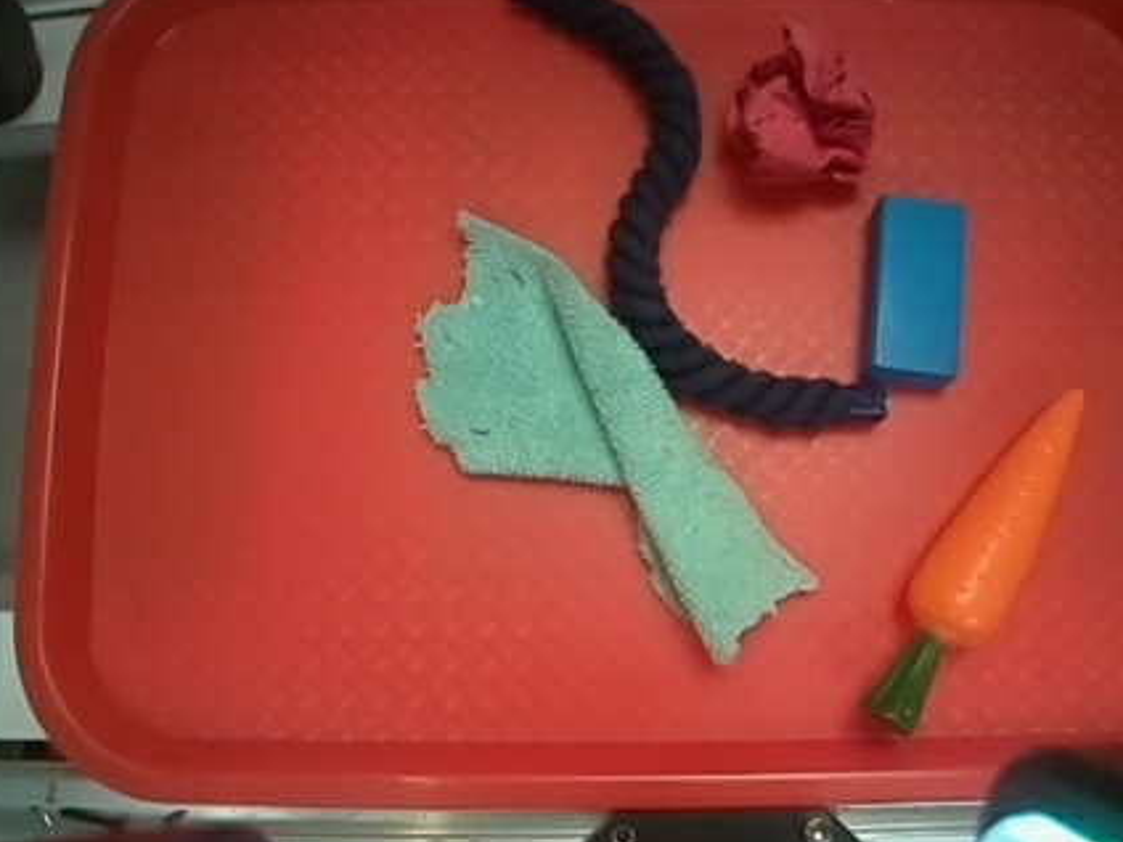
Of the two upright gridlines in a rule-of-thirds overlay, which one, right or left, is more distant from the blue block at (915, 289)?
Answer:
left
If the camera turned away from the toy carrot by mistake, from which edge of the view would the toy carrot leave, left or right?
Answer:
right
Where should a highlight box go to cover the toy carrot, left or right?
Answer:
right
